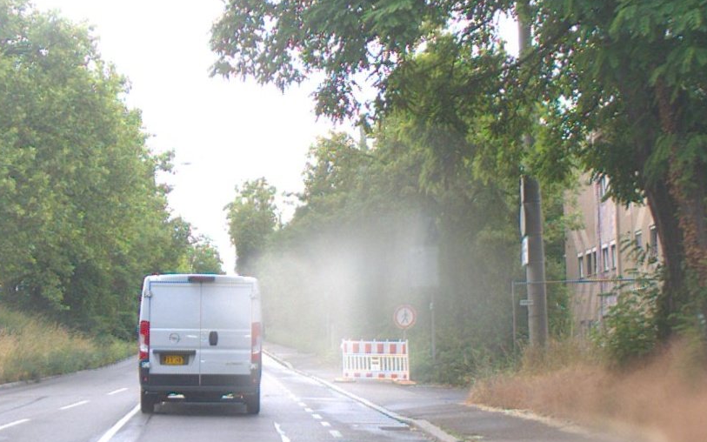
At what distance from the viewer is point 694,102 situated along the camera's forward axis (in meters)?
16.9

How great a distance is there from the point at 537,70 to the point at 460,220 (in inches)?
614

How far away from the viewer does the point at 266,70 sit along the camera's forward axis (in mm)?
18946

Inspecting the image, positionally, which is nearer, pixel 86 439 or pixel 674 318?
pixel 86 439

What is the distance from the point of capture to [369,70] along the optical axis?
1793cm

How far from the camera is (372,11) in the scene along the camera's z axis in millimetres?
17904

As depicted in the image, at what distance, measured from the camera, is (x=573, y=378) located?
75.0 ft

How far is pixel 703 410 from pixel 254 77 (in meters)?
7.88

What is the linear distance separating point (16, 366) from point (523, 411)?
19711 mm

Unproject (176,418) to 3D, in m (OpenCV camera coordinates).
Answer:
(-2.70, 2.87, 21.16)

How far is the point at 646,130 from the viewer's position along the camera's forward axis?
58.6 ft

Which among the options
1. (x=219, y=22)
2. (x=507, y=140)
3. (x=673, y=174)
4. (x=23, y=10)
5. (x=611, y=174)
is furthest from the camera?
(x=23, y=10)

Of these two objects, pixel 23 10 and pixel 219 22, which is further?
pixel 23 10

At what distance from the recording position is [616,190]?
820 inches

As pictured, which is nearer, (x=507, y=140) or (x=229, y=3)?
(x=229, y=3)

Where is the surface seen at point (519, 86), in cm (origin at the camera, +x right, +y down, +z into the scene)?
(264, -204, 2284)

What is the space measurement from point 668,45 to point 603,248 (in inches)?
1820

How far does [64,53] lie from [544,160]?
2214cm

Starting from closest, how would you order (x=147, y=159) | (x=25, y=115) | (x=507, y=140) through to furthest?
1. (x=507, y=140)
2. (x=25, y=115)
3. (x=147, y=159)

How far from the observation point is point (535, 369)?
25.4 meters

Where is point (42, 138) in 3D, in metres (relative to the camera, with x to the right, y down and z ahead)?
(-8.82, -2.23, 39.55)

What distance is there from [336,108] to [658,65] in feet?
18.5

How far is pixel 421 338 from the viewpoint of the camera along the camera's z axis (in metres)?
41.2
